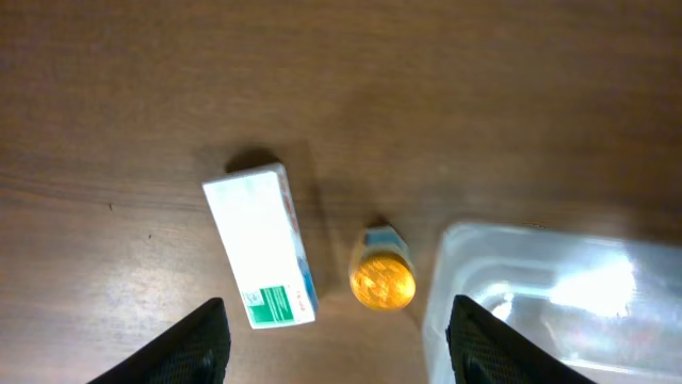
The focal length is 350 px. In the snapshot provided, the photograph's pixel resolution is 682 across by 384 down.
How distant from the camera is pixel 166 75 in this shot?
0.245 m

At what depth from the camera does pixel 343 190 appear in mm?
259

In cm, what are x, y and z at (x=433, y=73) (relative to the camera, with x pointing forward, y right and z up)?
(22.9, 6.1, 7.9)

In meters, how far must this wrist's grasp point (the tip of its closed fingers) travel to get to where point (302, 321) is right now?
0.186

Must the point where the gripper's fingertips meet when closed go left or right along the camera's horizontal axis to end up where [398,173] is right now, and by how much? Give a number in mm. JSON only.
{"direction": "right", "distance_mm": 42}

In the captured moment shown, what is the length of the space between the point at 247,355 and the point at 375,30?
289mm

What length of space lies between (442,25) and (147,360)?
232 mm

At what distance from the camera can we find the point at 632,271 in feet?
0.840

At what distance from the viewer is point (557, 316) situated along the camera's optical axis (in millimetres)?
273

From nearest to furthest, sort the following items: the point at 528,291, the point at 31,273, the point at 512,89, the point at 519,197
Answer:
the point at 512,89, the point at 519,197, the point at 528,291, the point at 31,273

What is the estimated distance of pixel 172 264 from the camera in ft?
0.953

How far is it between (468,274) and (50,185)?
34.4 centimetres

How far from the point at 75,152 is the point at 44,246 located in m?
0.097

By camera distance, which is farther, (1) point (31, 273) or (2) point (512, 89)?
(1) point (31, 273)

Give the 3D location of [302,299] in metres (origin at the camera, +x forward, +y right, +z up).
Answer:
(0.259, -0.029, -0.079)

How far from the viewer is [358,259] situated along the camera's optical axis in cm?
22.7

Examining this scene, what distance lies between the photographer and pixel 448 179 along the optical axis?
0.249 m

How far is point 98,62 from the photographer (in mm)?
246

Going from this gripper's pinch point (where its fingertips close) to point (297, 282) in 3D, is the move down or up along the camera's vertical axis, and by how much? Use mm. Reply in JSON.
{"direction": "down", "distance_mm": 32}

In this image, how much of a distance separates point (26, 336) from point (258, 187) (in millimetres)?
299

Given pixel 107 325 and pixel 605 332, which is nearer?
pixel 605 332

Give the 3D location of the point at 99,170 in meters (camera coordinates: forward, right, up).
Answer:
(0.271, -0.191, 0.018)

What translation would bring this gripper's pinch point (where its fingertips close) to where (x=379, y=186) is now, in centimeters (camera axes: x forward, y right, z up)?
(16.0, 2.9, 3.9)

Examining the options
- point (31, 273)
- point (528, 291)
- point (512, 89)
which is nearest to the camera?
point (512, 89)

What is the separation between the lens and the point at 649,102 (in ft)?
0.732

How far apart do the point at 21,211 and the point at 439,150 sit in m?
0.345

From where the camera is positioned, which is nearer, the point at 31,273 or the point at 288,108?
the point at 288,108
